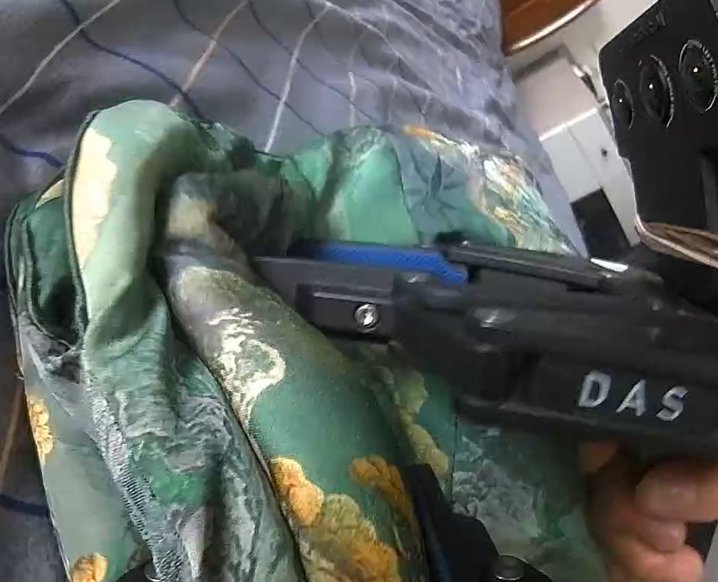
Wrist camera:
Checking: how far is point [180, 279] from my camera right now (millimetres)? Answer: Roughly 88mm
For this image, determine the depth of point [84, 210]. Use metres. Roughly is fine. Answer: Roughly 0.08m
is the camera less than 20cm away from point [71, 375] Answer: Yes
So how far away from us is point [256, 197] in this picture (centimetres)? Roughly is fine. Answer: Roughly 12cm
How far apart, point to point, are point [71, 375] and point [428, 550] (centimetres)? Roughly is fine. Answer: Roughly 8cm
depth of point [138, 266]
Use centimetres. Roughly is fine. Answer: Roughly 8cm
